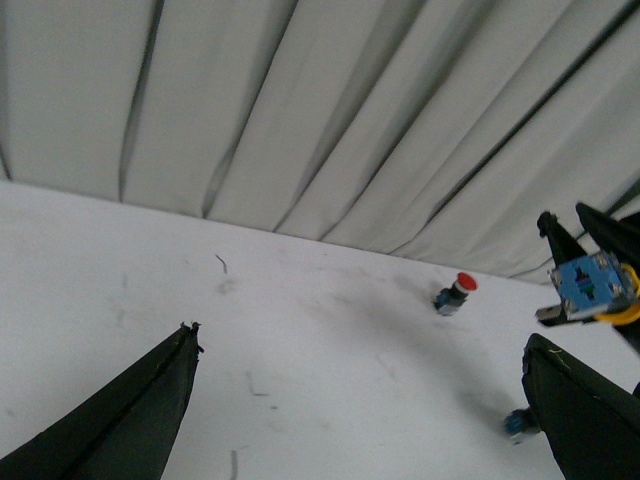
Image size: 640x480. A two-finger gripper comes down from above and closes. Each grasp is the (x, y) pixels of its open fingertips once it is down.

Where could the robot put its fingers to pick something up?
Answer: [[504, 405], [525, 448]]

